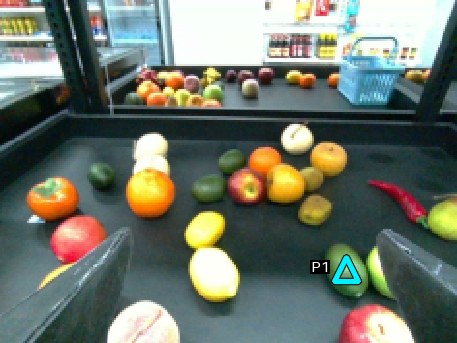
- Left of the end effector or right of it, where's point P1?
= right
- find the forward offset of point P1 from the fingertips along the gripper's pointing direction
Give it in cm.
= 23.4
